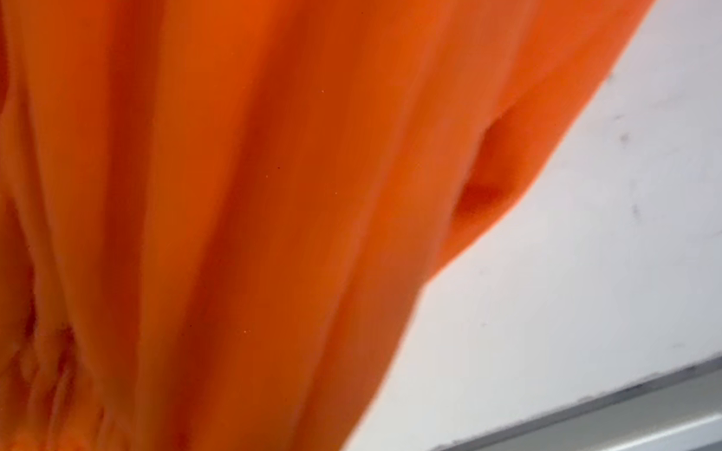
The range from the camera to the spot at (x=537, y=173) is 4.5 in.
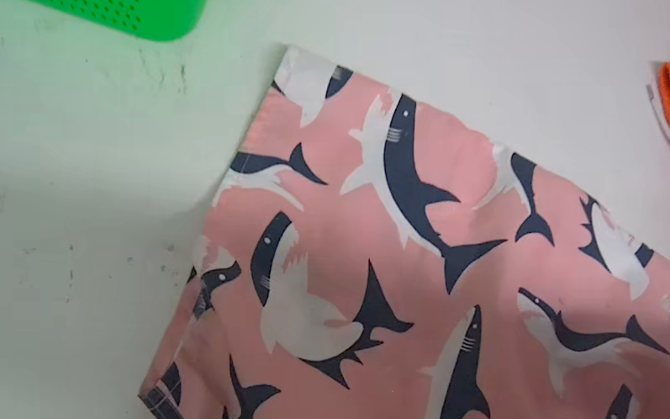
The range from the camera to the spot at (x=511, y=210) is 19.2 in.
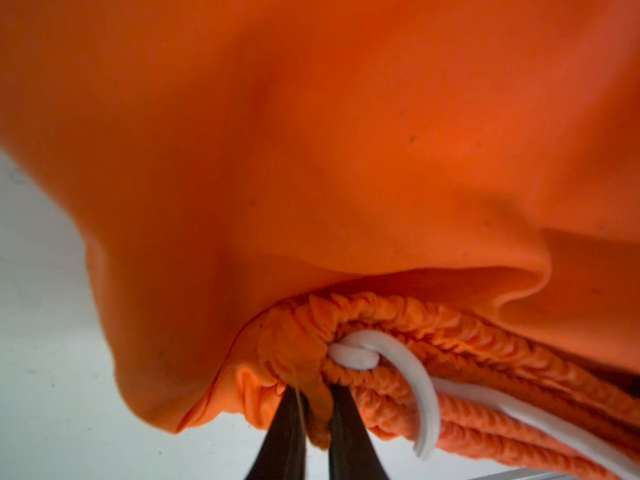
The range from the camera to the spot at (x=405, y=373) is 3.6 in.
